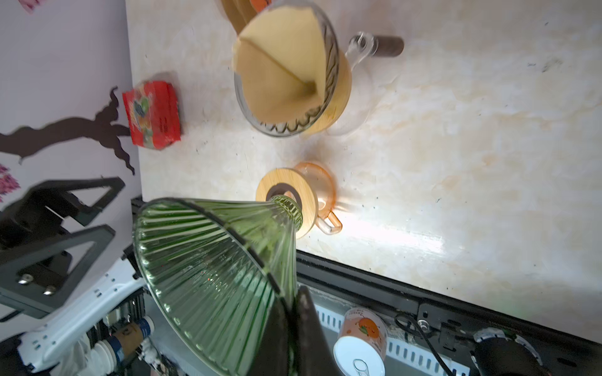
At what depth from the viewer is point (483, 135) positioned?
0.270 meters

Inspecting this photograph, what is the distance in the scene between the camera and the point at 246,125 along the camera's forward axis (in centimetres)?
44.1

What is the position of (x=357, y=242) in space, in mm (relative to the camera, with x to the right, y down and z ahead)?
(113, 103, 365)

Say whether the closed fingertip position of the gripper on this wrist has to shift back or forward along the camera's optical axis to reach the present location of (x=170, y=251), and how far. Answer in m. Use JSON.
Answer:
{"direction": "forward", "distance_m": 0.027}

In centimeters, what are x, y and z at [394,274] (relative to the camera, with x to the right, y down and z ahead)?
(16.7, 14.6, 34.3)

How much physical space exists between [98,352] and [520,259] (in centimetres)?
99.2

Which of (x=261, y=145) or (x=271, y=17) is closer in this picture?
(x=271, y=17)

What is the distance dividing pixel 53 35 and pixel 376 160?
0.788m

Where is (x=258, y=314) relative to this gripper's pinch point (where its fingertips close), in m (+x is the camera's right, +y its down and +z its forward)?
(-0.020, 0.027, 0.033)

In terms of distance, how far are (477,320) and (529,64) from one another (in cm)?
31.2

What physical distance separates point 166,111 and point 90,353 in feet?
2.328

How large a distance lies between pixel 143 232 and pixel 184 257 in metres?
0.029

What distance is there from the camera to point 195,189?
0.542 metres

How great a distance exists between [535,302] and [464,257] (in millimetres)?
85

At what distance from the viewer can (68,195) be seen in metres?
0.264

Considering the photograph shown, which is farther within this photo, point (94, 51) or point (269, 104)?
point (94, 51)

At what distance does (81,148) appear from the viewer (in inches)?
22.79

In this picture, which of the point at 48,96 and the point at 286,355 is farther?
the point at 48,96

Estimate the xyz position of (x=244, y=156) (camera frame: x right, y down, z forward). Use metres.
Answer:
(-0.104, -0.045, 0.454)

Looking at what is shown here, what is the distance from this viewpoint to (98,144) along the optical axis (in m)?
0.609

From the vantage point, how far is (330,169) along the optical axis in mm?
370

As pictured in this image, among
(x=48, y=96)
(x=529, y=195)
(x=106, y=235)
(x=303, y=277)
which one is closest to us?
(x=106, y=235)

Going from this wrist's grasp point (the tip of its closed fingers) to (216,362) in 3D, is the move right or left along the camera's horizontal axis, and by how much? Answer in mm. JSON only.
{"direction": "left", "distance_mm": 40}

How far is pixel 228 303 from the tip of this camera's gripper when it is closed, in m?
0.060

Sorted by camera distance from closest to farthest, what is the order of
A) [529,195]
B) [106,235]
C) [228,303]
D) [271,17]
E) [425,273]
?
[228,303] → [271,17] → [106,235] → [529,195] → [425,273]

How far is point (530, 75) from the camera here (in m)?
0.243

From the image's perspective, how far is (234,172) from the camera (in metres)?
0.475
